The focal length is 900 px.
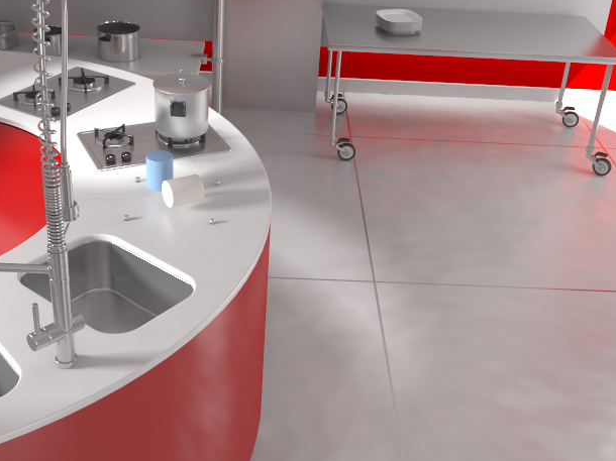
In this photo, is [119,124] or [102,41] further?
[102,41]

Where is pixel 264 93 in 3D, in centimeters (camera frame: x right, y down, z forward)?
(-27, -84, 543)

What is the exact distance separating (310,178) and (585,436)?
208 cm

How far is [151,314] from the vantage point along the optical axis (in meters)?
2.49

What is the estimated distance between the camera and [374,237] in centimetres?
427

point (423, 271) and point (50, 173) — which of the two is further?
point (423, 271)

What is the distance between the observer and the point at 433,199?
4.64 meters

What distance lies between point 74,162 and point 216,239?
0.64m

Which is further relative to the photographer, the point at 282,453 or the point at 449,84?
the point at 449,84

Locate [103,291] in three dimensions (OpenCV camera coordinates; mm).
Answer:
(-588, 174, 2567)

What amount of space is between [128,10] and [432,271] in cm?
248

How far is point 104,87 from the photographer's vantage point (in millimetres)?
3374

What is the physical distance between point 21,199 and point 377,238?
5.64 ft

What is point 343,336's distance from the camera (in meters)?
3.60

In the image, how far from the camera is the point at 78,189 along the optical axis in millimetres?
2696

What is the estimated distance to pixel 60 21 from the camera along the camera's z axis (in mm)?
5236

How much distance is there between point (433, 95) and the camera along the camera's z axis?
5853 mm

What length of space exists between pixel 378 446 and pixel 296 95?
9.34 ft

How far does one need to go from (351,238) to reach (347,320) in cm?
65

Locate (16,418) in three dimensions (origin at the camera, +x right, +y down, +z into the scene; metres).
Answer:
(-0.60, 0.39, 1.85)

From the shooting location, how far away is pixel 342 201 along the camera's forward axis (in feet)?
14.9

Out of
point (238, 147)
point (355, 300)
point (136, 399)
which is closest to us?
point (136, 399)

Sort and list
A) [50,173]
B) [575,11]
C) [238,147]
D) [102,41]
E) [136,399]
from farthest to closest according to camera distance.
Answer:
[575,11]
[102,41]
[238,147]
[136,399]
[50,173]
